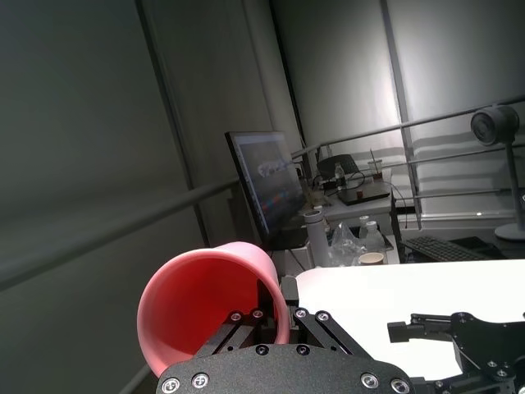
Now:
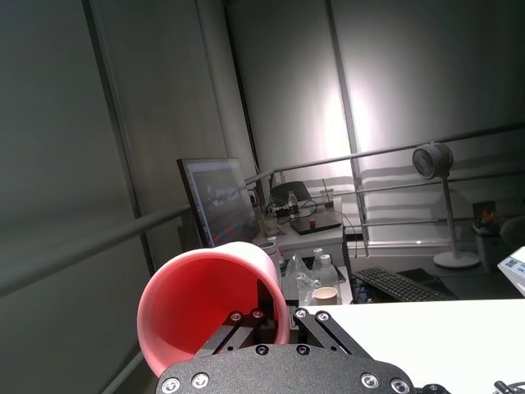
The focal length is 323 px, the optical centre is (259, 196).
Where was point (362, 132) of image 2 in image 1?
[413, 99]
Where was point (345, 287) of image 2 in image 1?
[393, 255]
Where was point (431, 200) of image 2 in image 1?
[492, 169]
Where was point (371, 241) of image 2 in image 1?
[424, 214]
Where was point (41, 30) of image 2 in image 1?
[99, 21]
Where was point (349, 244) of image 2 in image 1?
[400, 217]
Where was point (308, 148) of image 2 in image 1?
[356, 119]
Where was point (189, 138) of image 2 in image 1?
[235, 114]
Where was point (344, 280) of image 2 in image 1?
[391, 248]
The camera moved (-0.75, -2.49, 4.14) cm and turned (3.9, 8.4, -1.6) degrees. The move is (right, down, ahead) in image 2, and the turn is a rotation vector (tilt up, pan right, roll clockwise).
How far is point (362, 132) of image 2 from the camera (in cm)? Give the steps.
Match in image 1: (413, 99)
Lens distortion: small
With the camera's turn undone = (413, 99) rotated by (-3.9, -8.4, 1.6) degrees = (358, 131)
Parallax in x = 358 - 362 = -4 px, too small to triangulate
Depth by eye: about 293.9 cm
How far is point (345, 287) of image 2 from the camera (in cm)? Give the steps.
Match in image 1: (393, 255)
Lens distortion: small
With the camera's turn undone = (393, 255) rotated by (-3.9, -8.4, 1.6) degrees = (340, 278)
Parallax in y = 278 - 287 = -9 px, too small to triangulate
Depth by eye: about 115.7 cm
